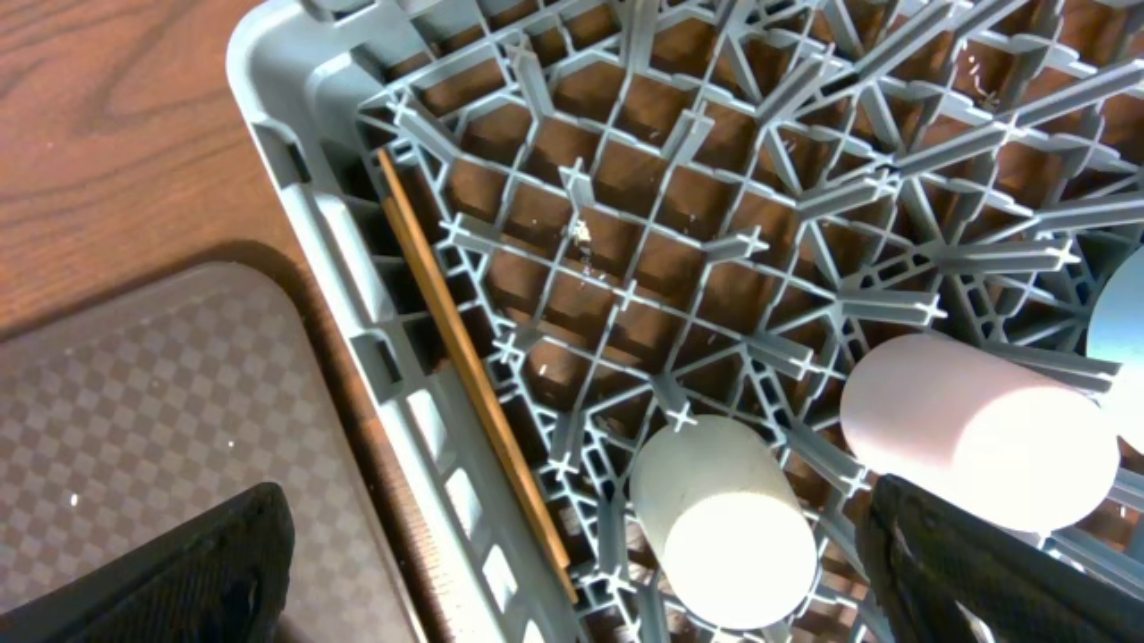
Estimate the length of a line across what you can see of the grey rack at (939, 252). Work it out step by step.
True size ≈ 35.3 cm
Opposite edges: (336, 320), (1085, 320)
Apparent size = 1085 - 336 = 749 px
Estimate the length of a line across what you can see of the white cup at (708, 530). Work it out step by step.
True size ≈ 6.0 cm
Opposite edges: (657, 557), (791, 489)
Apparent size = √((791 - 657)² + (557 - 489)²) = 150 px
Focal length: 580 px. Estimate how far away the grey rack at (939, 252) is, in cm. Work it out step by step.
Distance = focal length · true size / apparent size = 580 · 35.3 / 749 = 27.3 cm
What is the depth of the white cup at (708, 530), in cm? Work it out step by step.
Distance = focal length · true size / apparent size = 580 · 6.0 / 150 = 23.2 cm
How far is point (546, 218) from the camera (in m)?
0.324
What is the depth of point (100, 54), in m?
0.338
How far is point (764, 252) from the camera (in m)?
0.316
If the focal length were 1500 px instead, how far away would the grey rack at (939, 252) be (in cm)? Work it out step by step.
Distance = focal length · true size / apparent size = 1500 · 35.3 / 749 = 70.7 cm
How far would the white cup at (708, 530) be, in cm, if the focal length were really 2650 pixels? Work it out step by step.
Distance = focal length · true size / apparent size = 2650 · 6.0 / 150 = 106.0 cm
